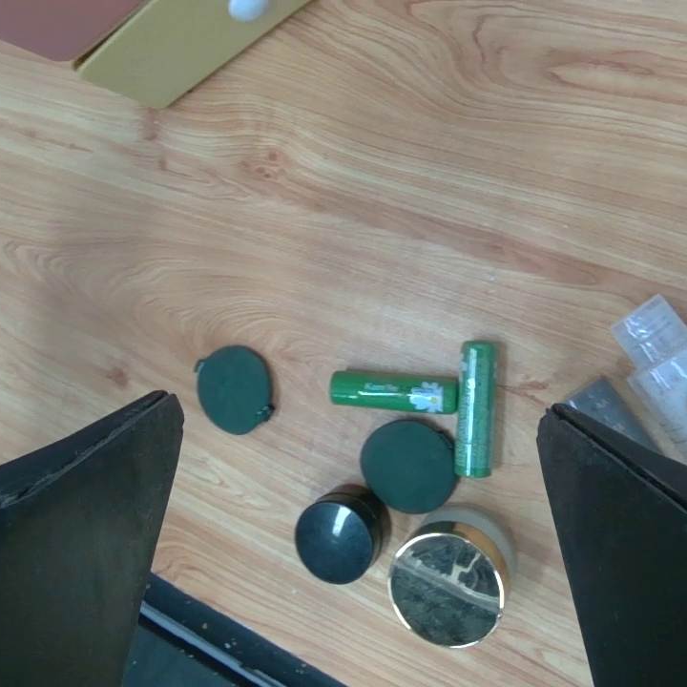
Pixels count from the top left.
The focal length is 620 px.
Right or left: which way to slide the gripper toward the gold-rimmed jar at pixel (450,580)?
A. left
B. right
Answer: B.
